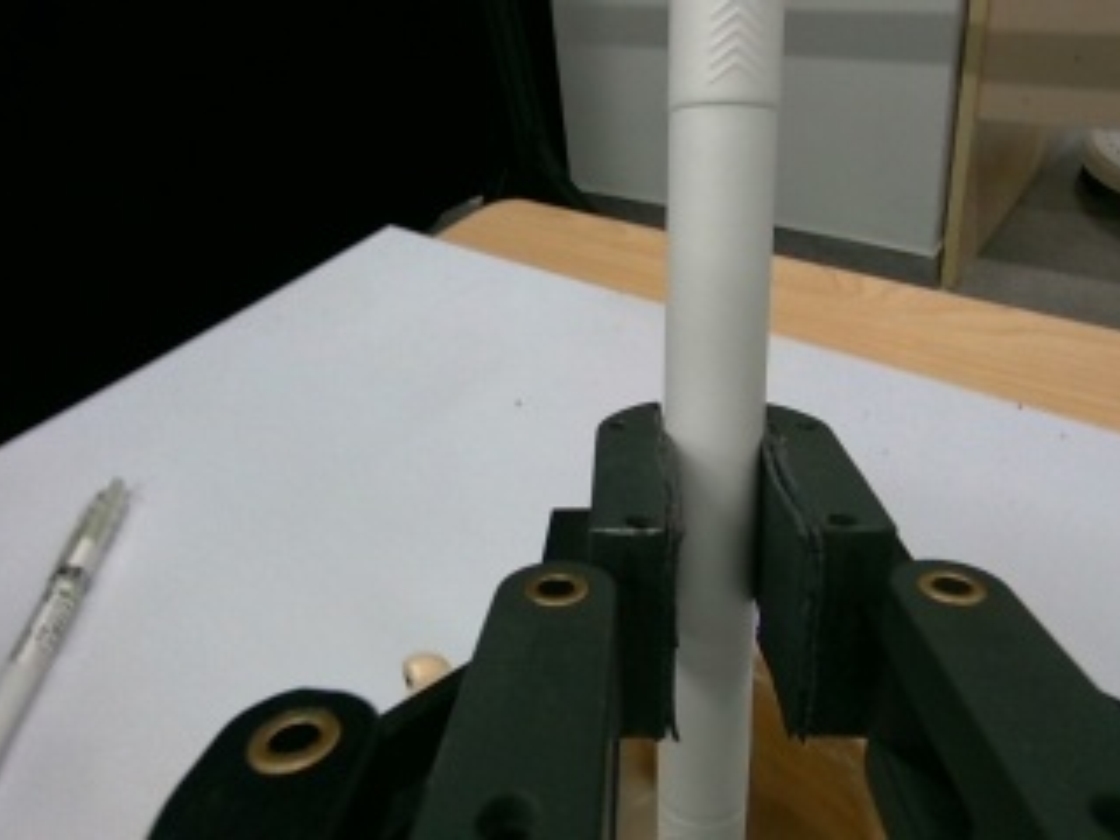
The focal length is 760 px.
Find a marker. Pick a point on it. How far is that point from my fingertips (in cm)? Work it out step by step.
Where the fingertips would meet: pixel (698, 477), depth ≈ 11.2 cm
Marker: pixel (719, 351), depth ≈ 9.3 cm
Forward = object depth - fingertip depth = 9.3 - 11.2 = -1.9 cm
Right of the fingertips ≈ 0.1 cm
Down from the fingertips ≈ -1.7 cm
Distance = √(forward² + right² + down²) = √((-1.9)² + 0.1² + (-1.7)²) = 2.6 cm
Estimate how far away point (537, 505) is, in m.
0.292
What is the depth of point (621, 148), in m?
1.690
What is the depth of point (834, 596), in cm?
7.6
